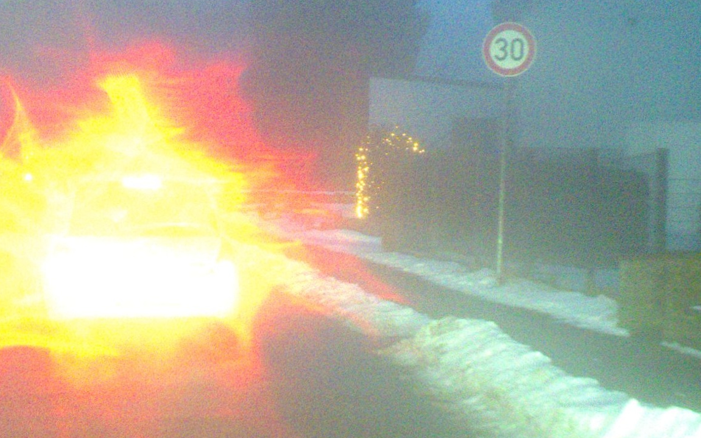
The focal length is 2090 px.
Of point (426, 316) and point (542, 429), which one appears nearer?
point (542, 429)

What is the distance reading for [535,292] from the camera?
21.6m

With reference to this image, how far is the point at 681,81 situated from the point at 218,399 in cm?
2690

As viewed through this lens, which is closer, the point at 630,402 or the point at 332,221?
the point at 630,402

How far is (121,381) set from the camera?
1583 centimetres

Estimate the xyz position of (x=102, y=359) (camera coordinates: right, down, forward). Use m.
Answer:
(-1.88, 1.06, 15.83)

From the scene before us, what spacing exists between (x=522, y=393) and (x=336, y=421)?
116 cm

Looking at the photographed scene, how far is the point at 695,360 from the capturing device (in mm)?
15347

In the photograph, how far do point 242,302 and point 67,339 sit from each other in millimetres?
1367

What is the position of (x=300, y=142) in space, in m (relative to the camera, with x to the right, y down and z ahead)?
(-1.31, -2.01, 55.17)

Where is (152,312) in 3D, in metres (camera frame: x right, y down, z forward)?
(-1.51, 0.71, 15.93)

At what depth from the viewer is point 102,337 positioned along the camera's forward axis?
1593 cm

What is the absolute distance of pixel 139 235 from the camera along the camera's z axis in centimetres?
1594

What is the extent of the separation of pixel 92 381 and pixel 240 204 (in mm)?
1834

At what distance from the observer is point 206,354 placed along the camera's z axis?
16.0 m

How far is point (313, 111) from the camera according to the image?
55204 mm

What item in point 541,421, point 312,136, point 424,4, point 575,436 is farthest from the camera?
point 312,136

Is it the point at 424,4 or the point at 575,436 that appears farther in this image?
the point at 424,4

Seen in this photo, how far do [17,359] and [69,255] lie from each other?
0.91 metres

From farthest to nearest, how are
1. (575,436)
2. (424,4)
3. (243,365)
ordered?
(424,4) > (243,365) > (575,436)

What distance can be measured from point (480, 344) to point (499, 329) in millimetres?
203

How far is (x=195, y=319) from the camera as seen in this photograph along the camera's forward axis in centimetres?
1598

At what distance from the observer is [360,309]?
20.2m
